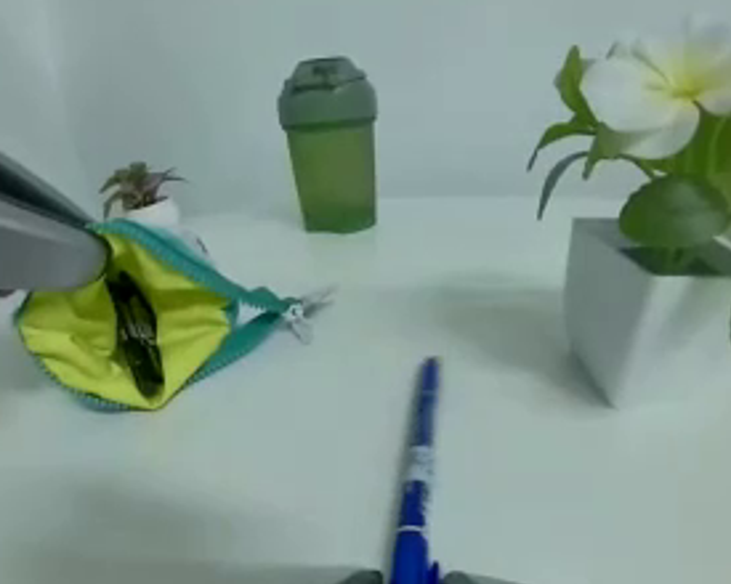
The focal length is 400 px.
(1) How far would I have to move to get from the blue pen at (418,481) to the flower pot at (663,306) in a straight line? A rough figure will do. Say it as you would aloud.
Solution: Ten centimetres
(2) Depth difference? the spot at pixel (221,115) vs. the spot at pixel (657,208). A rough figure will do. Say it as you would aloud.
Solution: Forty-six centimetres
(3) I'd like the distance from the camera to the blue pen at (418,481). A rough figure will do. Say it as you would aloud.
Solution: Twelve centimetres
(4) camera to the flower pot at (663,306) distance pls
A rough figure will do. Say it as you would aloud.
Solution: Twelve centimetres
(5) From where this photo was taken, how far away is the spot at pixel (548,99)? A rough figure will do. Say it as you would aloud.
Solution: Forty-nine centimetres
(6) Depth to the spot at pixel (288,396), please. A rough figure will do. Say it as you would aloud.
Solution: Eighteen centimetres
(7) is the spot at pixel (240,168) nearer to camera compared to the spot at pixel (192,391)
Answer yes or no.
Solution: No
